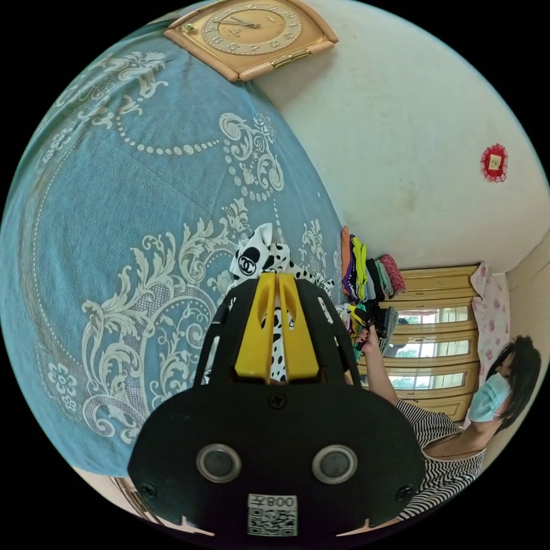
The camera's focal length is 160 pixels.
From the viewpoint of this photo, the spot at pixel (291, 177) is 22in away.
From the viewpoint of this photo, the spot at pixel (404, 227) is 45in away.
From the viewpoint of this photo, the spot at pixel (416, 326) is 65in away.
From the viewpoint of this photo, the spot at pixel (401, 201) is 35in away.
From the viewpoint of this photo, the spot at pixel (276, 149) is 19in away.
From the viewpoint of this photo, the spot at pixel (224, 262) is 12in away.
